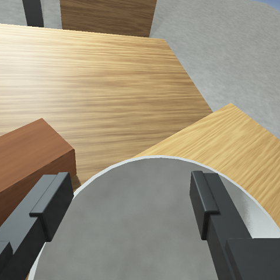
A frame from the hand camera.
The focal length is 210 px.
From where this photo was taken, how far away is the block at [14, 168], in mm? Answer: 190 millimetres
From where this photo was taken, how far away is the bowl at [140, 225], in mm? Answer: 219 millimetres
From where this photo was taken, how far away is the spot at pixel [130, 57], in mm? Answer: 452 millimetres
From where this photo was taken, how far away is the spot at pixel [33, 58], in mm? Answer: 383 millimetres
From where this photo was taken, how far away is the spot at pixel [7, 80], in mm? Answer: 335 millimetres
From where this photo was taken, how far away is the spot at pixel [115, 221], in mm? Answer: 207 millimetres
